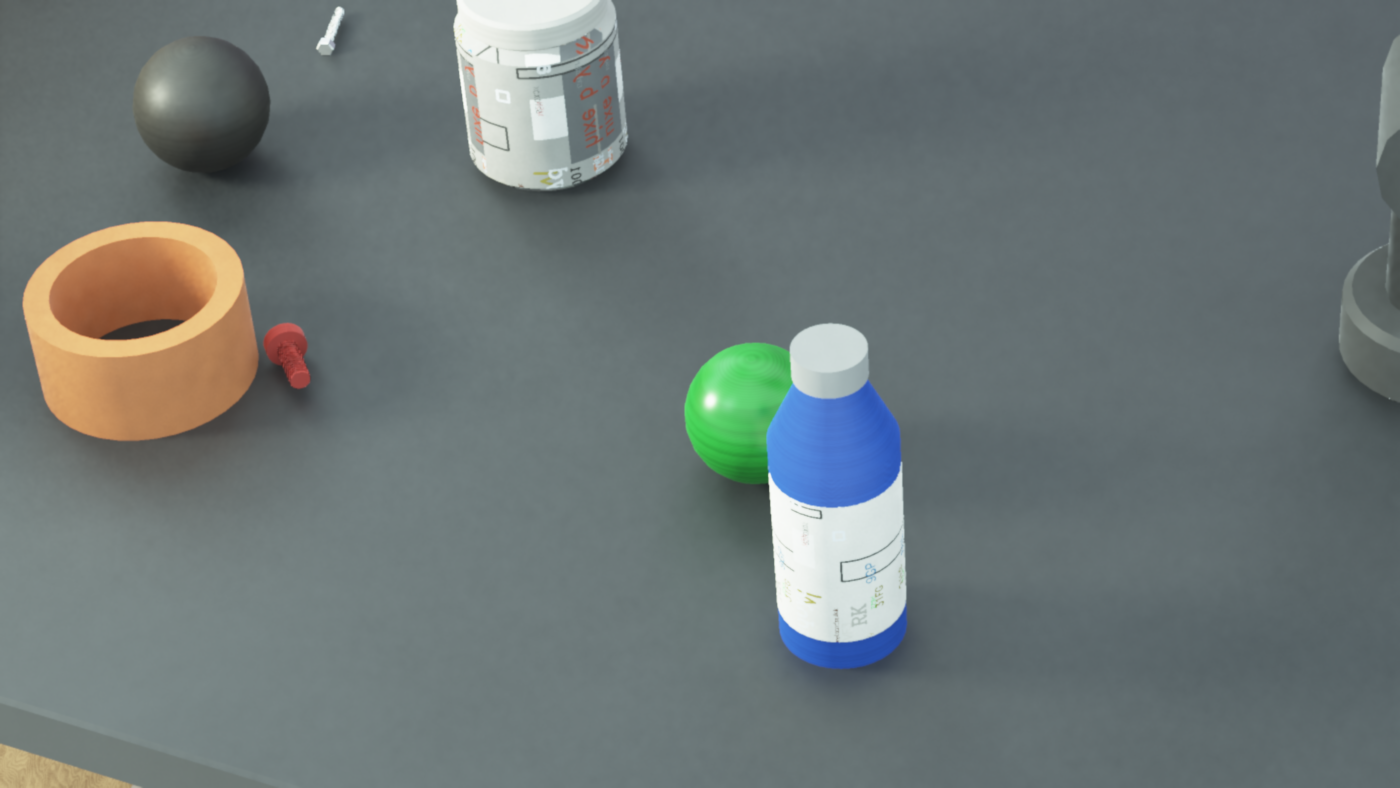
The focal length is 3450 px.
From this vantage point, how far off is the bolt at (x=288, y=352)? Report lengths in cm. Answer in JSON.
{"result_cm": 156}

Is the spot at (x=792, y=414) nearer the camera than the spot at (x=144, y=109), or is it the reverse? Answer in JSON.
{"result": "spot at (x=792, y=414)"}

Give the depth of the ball at (x=738, y=409) relative to the camera. Report lengths in cm. Answer in JSON.
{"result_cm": 145}

what is distance of the spot at (x=245, y=326) to the camera
Report lengths in cm. Answer in JSON.
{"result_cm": 156}

is the spot at (x=798, y=386) nearer to camera compared to the spot at (x=528, y=174)
Answer in JSON.
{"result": true}

How far does the spot at (x=815, y=362) lie from the point of view of this shot? Report lengths in cm. Answer in JSON.
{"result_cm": 132}

what depth is the spot at (x=1015, y=432) at
Report lengths in cm. Answer in JSON.
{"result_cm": 151}

